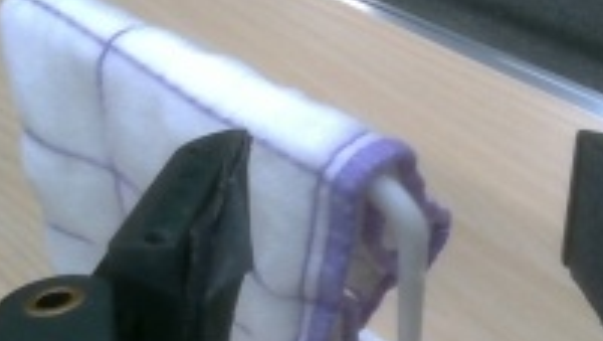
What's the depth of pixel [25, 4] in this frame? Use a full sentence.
Pixel [25, 4] lies at roughly 207 mm from the camera.
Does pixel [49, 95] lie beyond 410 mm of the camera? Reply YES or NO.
NO
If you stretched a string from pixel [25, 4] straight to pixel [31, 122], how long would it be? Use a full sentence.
As the crow flies, pixel [25, 4] to pixel [31, 122] is 37 mm.
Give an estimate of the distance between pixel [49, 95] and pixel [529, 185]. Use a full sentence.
From pixel [49, 95] to pixel [529, 185] it is 277 mm.
